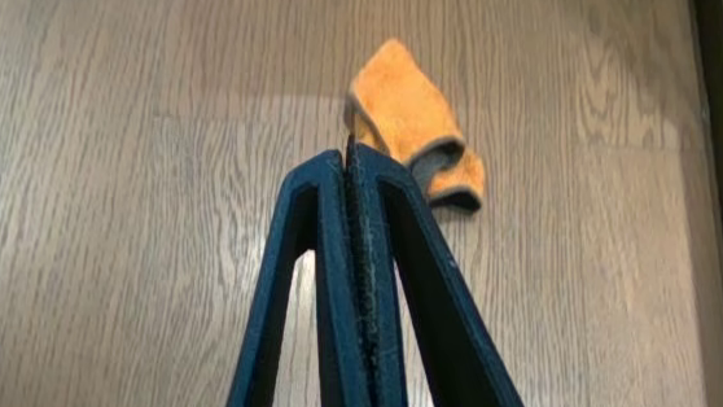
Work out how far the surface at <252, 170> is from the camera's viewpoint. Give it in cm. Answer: 72.9 centimetres.
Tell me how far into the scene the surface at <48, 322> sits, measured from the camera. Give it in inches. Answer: 26.0 inches.
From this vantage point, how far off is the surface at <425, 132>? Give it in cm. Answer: 70.9 centimetres.
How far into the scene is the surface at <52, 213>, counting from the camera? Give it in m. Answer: 0.692 metres.
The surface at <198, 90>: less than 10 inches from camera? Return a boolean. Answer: False
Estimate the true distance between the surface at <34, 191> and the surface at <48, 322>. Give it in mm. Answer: 118 millimetres.
